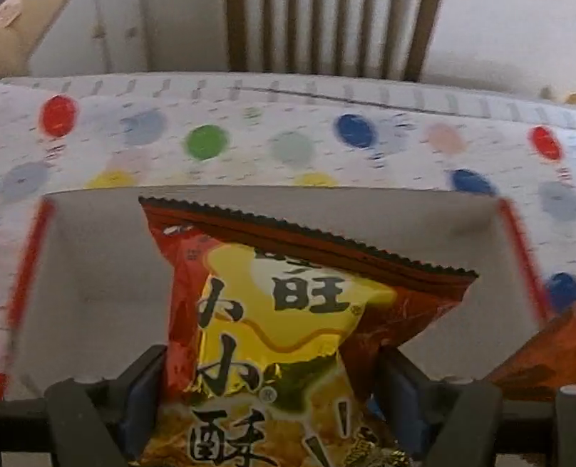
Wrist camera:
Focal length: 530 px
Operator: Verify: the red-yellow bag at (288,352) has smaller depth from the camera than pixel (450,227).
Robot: Yes.
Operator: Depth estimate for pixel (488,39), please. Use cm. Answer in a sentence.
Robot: The z-distance from the camera to pixel (488,39) is 116.9 cm.
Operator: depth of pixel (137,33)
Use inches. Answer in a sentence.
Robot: From the viewpoint of this photo, pixel (137,33) is 41.5 in away.
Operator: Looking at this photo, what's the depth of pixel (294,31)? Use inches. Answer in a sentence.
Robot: Pixel (294,31) lies at roughly 38.7 in from the camera.
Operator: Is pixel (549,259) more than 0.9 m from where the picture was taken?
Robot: No.
